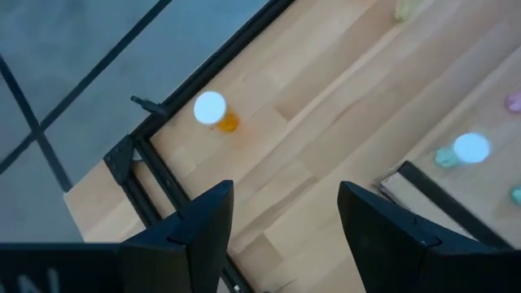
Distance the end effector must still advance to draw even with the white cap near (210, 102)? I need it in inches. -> Looks like 10.1 in.
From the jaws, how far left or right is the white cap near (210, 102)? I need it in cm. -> 8.1 cm left or so.
